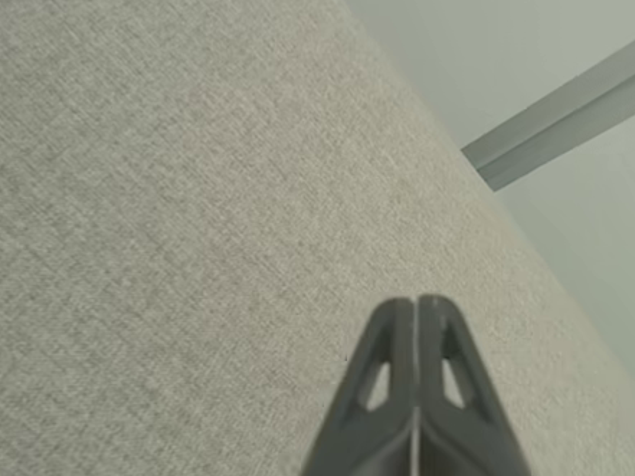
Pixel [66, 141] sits 19.7 cm from the camera.
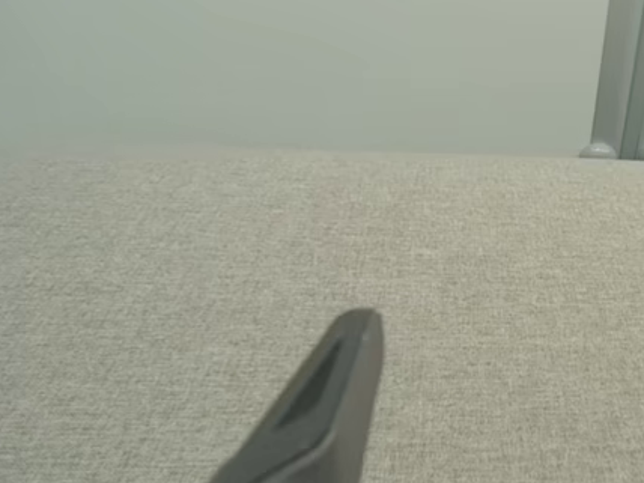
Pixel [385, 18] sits 66.5 cm from the camera.
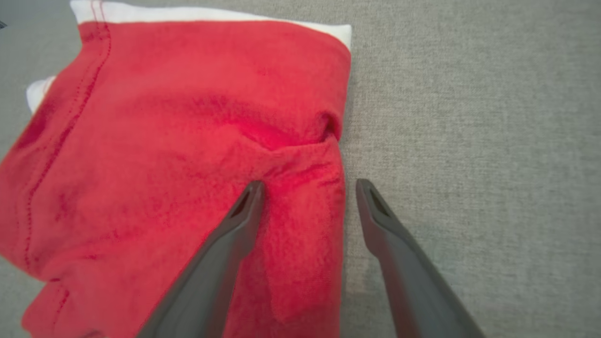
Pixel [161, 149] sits 10.0 cm from the camera.
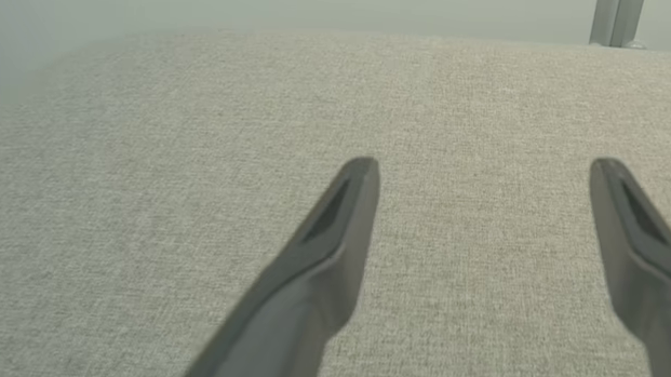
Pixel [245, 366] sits 6.9 cm from the camera.
